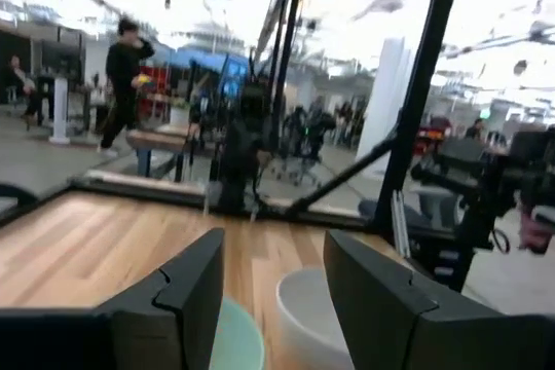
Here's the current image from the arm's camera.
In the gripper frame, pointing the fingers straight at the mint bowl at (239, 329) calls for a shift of 1.9 centimetres left and 16.0 centimetres down.
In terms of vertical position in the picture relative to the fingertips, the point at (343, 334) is further down.
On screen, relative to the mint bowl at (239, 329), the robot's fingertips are higher.
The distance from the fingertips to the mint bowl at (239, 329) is 21.0 centimetres.
